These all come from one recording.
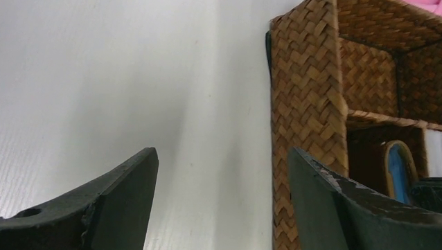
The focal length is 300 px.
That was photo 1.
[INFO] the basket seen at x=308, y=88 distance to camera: 22cm.
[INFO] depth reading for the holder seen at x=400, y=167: 19cm.
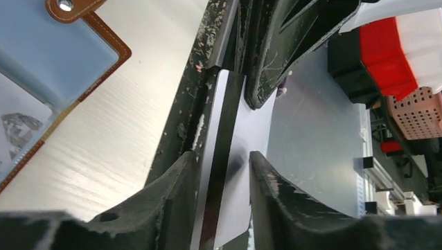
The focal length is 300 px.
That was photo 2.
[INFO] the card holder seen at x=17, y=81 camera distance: 21cm.
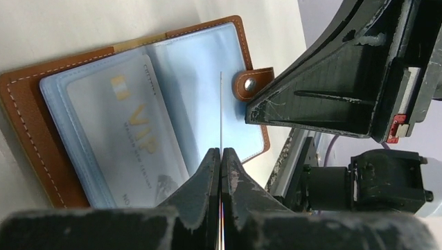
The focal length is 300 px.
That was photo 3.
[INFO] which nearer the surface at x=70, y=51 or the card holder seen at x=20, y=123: The card holder seen at x=20, y=123.
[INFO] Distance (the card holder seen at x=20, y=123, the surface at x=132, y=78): 6cm.
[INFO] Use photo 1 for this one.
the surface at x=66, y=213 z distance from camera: 7cm.
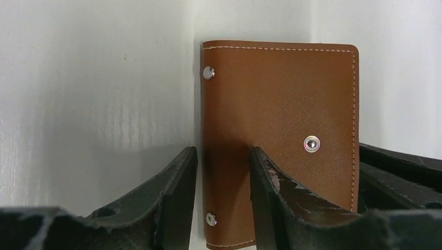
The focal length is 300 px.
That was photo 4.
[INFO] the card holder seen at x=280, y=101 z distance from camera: 15cm.
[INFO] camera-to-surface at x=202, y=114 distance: 15cm.
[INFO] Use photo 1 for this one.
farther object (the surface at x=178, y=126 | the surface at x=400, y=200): The surface at x=178, y=126.
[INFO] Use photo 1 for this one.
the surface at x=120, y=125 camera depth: 21cm.
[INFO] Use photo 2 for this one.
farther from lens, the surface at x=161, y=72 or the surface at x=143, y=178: The surface at x=161, y=72.
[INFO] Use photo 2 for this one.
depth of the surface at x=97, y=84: 24cm.
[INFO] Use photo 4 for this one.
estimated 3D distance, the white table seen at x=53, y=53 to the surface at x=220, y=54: 7cm.
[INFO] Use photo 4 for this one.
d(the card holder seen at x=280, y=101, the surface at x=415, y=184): 8cm.
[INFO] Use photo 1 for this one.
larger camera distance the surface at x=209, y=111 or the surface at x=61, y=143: The surface at x=209, y=111.
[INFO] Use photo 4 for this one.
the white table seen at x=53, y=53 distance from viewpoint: 12cm.
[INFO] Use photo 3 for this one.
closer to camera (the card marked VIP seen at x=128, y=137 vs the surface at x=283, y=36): The card marked VIP seen at x=128, y=137.
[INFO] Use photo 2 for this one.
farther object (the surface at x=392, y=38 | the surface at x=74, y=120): The surface at x=392, y=38.
